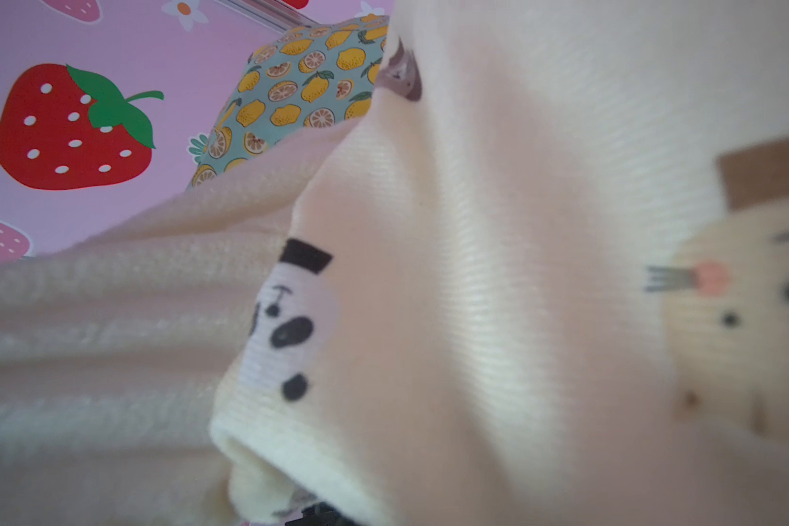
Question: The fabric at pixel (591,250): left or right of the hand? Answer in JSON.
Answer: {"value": "right"}

